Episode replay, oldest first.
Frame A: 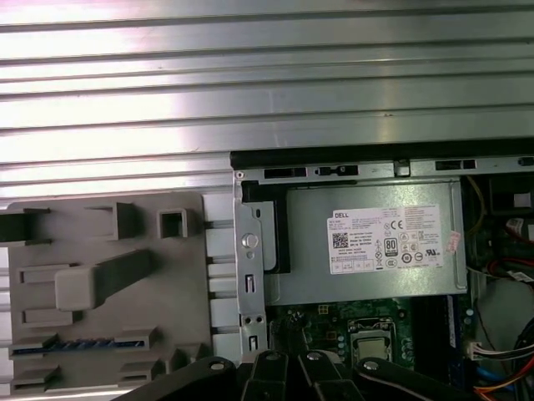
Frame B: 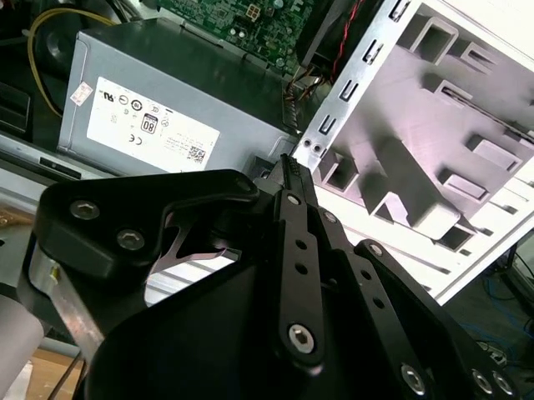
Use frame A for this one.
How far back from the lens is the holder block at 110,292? The depth of the holder block at 110,292 is 26.0 centimetres.
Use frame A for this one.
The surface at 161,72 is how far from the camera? The range from the camera to the surface at 161,72 is 38.0 centimetres.
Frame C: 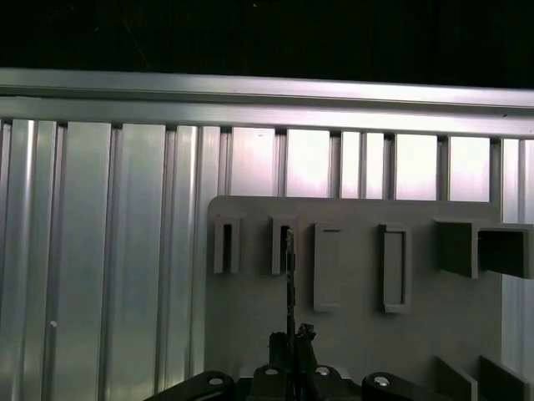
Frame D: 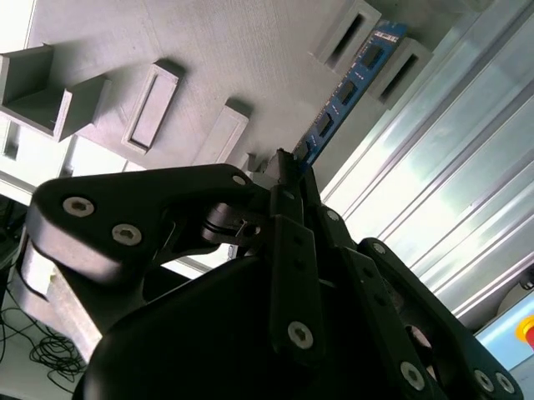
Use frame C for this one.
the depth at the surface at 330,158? The surface at 330,158 has a depth from the camera of 23.9 centimetres.
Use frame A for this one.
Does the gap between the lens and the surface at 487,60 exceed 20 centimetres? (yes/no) yes
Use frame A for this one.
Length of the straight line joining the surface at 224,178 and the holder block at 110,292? From the surface at 224,178 to the holder block at 110,292 it is 17.2 centimetres.
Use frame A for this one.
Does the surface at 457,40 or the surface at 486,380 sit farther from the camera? Ranking the surface at 457,40 and the surface at 486,380 by depth, the farther comes out as the surface at 457,40.
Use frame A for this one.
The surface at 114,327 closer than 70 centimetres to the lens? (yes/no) yes
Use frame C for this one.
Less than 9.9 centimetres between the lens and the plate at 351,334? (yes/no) no
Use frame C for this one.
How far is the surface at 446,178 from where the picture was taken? The camera is separated from the surface at 446,178 by 24.0 centimetres.
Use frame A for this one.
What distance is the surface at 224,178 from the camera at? Looking through the camera, the surface at 224,178 is about 37.8 centimetres away.
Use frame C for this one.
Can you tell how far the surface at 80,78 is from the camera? In camera coordinates, the surface at 80,78 has a depth of 23.5 centimetres.
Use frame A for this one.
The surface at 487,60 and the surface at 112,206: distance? The surface at 487,60 and the surface at 112,206 sit about 45.7 centimetres from each other.
